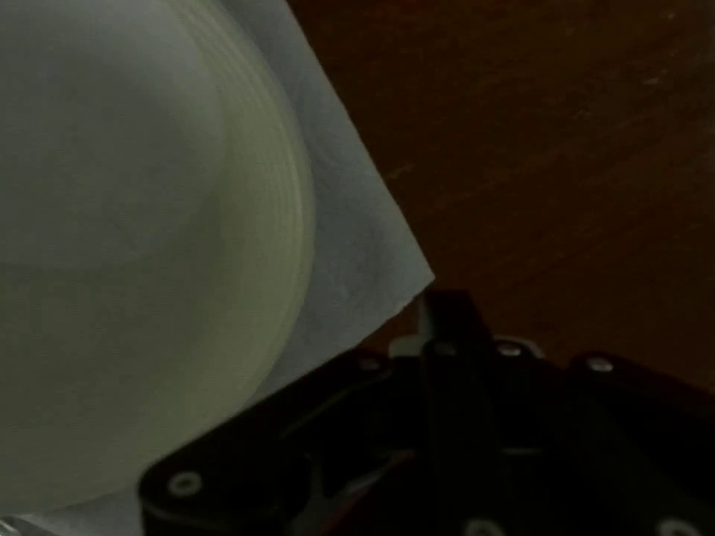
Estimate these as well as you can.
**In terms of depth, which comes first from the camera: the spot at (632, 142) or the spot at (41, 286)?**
The spot at (41, 286).

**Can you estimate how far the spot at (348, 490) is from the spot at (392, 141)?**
19.7 centimetres.

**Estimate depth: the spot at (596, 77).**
32.3 centimetres.

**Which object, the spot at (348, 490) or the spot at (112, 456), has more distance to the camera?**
The spot at (112, 456).

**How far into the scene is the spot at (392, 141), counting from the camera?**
27.6 centimetres.

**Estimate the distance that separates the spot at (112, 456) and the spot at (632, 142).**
33.8 centimetres.

